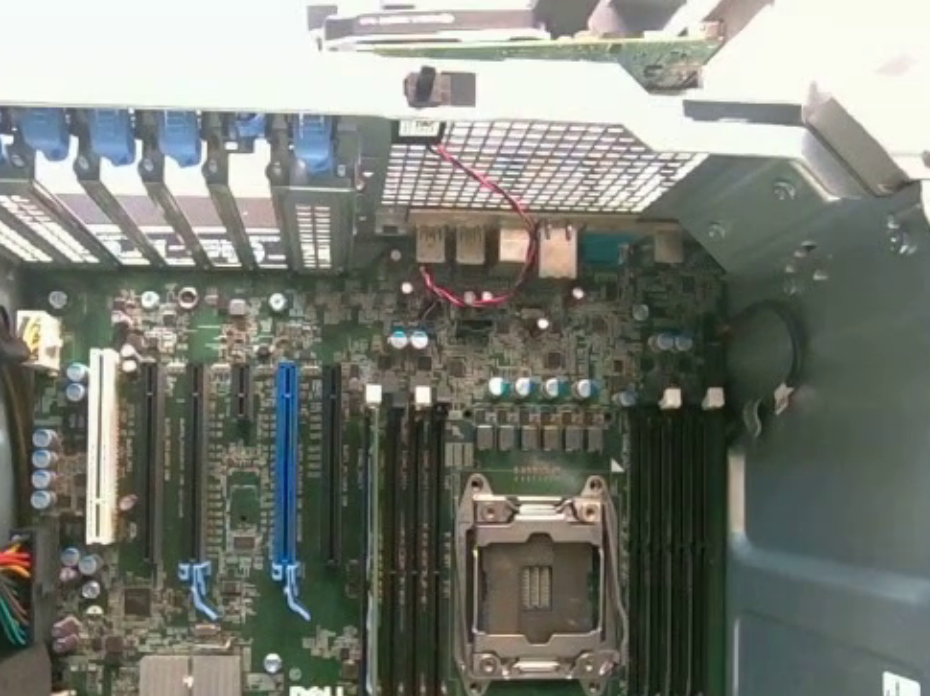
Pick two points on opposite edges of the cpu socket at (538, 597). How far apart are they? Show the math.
True size ≈ 8.5 cm
Endpoints: (538, 497), (538, 679)
Size in the image = 679 − 497 = 182 px
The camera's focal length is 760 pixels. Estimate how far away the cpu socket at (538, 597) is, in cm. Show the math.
Distance = focal length × true size / size in the image = 760 × 8.5 / 182 = 35.5 cm
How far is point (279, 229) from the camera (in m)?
0.287
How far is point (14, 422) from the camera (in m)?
0.340
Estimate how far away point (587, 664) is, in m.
0.352
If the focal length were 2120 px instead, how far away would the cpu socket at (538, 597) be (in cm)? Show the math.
Distance = focal length × true size / size in the image = 2120 × 8.5 / 182 = 99.0 cm
